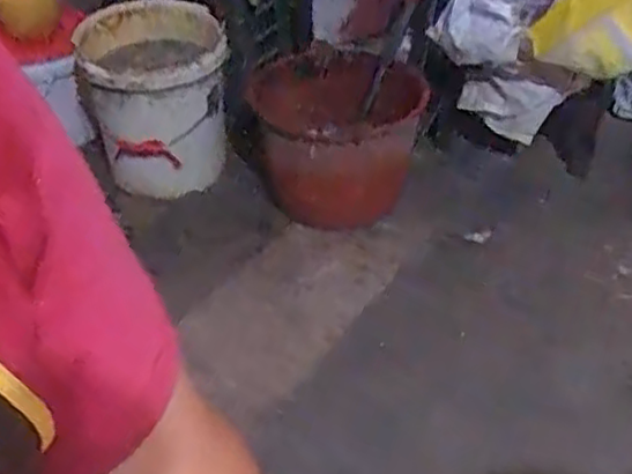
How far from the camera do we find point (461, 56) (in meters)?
1.387

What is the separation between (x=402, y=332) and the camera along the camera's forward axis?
134.2cm

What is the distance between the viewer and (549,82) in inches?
57.80

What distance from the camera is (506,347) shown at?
1.355 metres

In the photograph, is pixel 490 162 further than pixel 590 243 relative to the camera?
Yes

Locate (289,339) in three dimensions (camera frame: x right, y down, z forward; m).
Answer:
(-0.044, 0.168, 1.299)

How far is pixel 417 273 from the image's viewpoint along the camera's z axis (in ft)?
4.792

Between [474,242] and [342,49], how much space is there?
1.498ft

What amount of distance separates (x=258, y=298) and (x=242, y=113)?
37.4 cm

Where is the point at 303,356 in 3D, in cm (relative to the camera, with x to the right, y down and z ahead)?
(-2.0, 19.2, 126.9)

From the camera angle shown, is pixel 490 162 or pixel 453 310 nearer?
pixel 453 310

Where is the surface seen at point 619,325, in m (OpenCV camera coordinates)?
(0.504, 0.147, 1.292)

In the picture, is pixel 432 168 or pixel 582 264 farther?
pixel 432 168

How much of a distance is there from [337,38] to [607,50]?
515 millimetres

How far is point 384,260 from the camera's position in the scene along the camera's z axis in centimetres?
141.8

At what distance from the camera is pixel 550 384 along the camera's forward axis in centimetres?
126.9

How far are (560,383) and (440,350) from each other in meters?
0.201

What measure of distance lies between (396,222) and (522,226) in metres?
0.242

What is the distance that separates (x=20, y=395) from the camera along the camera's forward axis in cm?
22.7

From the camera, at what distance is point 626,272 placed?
1.357 metres

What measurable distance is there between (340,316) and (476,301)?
277 mm
